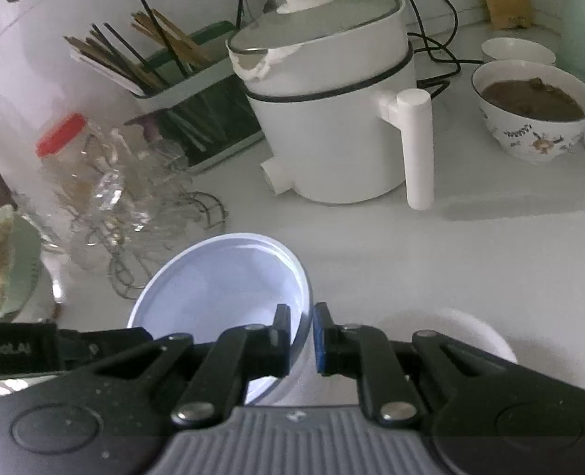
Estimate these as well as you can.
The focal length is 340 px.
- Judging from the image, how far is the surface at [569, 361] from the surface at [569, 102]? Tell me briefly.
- The real-world distance between the surface at [569, 361] and the surface at [569, 102] is approximately 29.0 centimeters.
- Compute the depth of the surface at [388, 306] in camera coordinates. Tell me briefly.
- Seen from the camera, the surface at [388, 306] lies at a depth of 26.4 centimeters.
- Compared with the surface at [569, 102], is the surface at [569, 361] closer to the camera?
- yep
